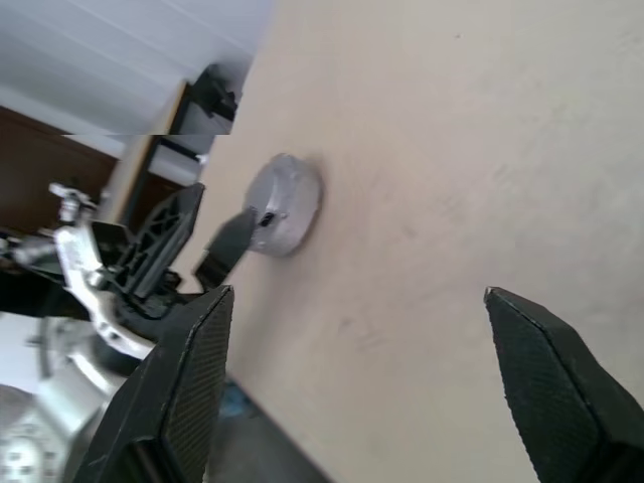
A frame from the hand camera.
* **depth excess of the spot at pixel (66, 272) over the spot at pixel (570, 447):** 19.9 centimeters
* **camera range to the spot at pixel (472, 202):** 21.3 centimeters
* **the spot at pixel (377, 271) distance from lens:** 25.7 centimeters
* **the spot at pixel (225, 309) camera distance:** 9.9 centimeters
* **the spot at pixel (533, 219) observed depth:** 18.2 centimeters
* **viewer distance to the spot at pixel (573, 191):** 17.1 centimeters
